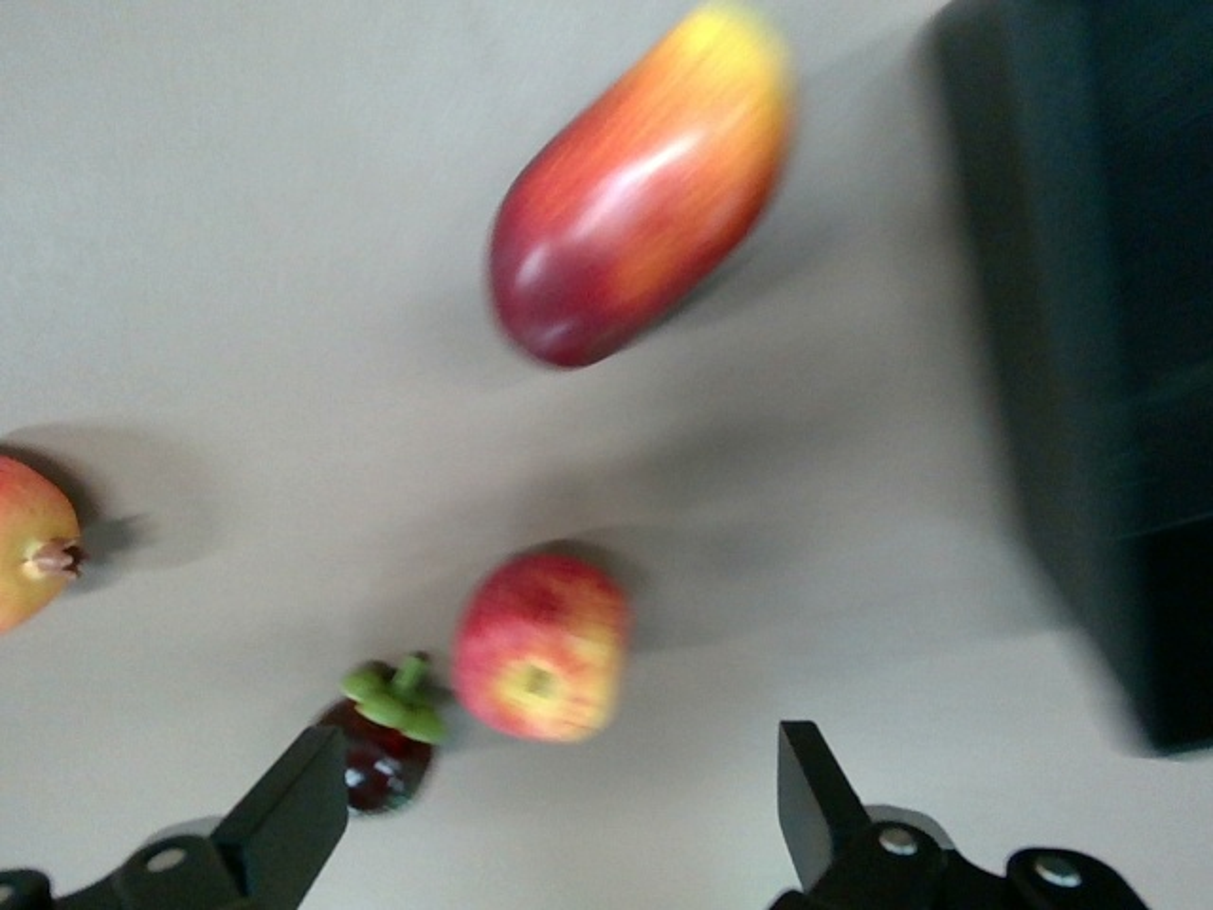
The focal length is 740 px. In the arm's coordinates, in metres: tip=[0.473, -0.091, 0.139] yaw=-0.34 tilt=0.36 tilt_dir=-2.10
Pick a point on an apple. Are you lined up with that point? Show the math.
Apple: pixel (541, 639)
Spot straight below the gripper: (612, 450)
Offset right in the picture ≈ -0.023 m
Offset up in the picture ≈ -0.051 m
Picture right, in the arm's axes = (cos(yaw), sin(yaw)) = (cos(-0.34), sin(-0.34)) = (0.943, -0.333)
Picture up, in the arm's axes = (-sin(yaw), cos(yaw)) = (0.333, 0.943)
Move = offset right × picture right + offset up × picture up = -0.023 × (0.943, -0.333) + (-0.051) × (0.333, 0.943) = (-0.039, -0.040) m
Target = tip + move = (0.473, -0.091) + (-0.039, -0.040) = (0.434, -0.131) m
Distance to move = √((-0.039)² + (-0.040)²) = 0.056 m
Lined up (within 0.02 m)? 0.056 ≥ 0.02, so no
